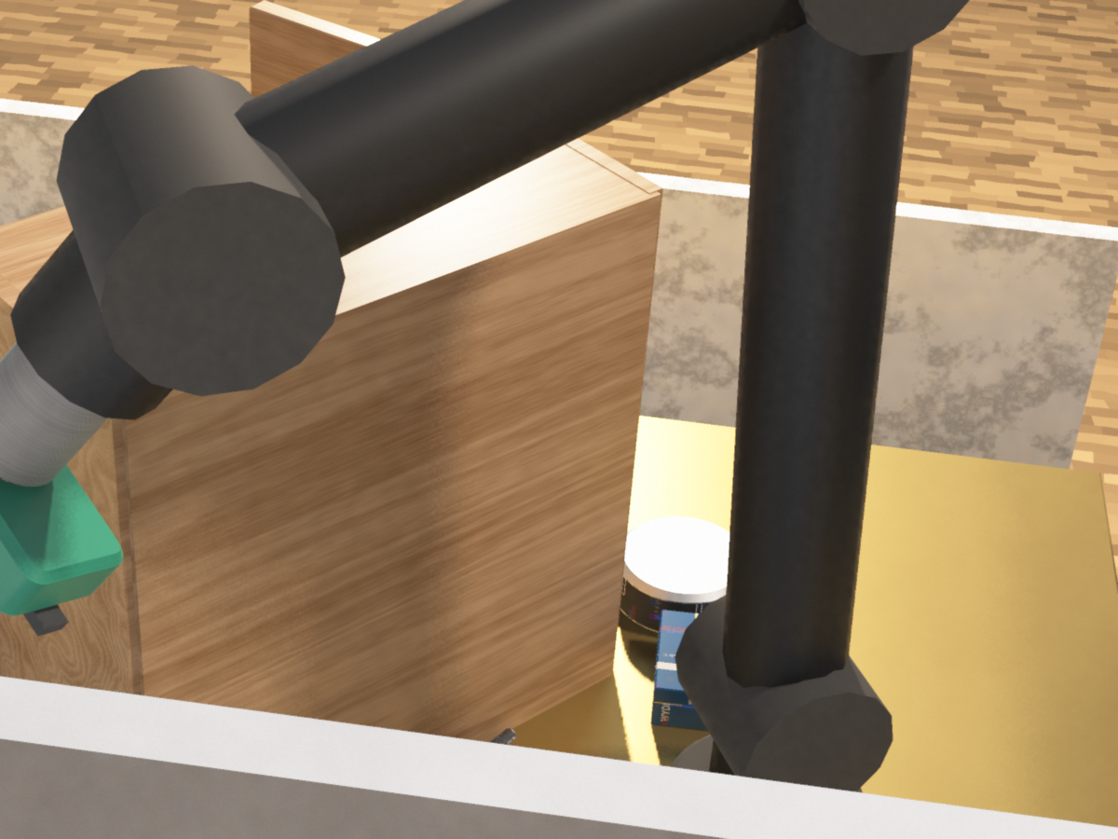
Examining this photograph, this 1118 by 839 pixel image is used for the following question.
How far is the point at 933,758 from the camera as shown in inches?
47.18

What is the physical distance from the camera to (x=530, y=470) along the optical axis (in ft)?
3.58

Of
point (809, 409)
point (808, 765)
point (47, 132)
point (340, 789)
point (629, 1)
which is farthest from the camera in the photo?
point (47, 132)

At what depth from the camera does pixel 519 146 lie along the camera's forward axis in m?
0.75

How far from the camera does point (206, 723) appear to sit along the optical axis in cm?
47.7

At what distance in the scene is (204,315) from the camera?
698 millimetres

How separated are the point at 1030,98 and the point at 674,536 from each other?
9.520 feet

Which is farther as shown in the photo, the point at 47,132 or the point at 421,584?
the point at 47,132

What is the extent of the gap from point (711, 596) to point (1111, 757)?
253 millimetres

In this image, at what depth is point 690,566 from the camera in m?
1.27

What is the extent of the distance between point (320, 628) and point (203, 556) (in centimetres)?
10.2

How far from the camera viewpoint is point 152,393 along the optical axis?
74.5 cm

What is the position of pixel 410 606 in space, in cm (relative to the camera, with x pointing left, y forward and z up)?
(7.8, 107.8, -9.8)

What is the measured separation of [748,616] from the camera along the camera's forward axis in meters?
1.01

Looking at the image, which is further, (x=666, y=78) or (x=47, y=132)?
(x=47, y=132)

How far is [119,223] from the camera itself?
2.227 ft

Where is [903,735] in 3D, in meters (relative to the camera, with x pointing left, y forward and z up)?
(-0.203, 1.213, -0.186)

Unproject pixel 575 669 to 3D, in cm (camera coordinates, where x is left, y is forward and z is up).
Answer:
(-1.0, 121.1, -14.7)

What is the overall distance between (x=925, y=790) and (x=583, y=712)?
0.662ft

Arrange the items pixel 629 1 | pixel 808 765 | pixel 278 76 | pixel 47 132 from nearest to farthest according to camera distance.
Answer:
pixel 629 1 → pixel 808 765 → pixel 278 76 → pixel 47 132

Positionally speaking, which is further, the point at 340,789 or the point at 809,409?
the point at 809,409

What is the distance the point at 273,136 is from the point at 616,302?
0.38 meters

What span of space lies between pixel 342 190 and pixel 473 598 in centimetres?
43.2
